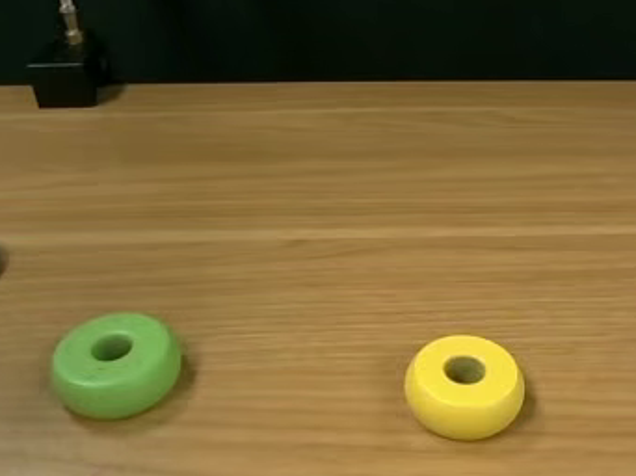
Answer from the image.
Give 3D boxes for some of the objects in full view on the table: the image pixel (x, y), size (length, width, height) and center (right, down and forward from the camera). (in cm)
1. yellow ring: [467, 387]; [4.7, 3.8, 2.1]; [6.0, 6.5, 29.2] cm
2. light green ring: [116, 365]; [5.1, 4.6, 2.1]; [-8.4, 5.8, 31.5] cm

